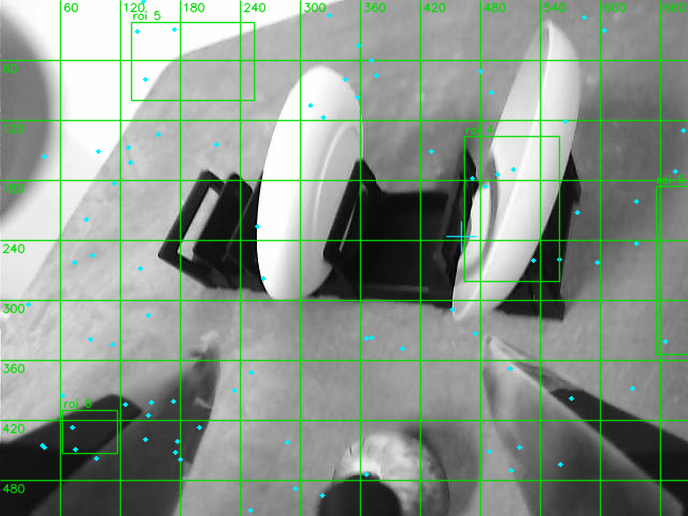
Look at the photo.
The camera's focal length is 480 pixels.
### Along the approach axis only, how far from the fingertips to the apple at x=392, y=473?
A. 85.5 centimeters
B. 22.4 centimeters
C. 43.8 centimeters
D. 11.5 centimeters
D. 11.5 centimeters

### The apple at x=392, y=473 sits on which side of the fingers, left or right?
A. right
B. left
A. right

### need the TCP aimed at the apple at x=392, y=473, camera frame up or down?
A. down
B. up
A. down

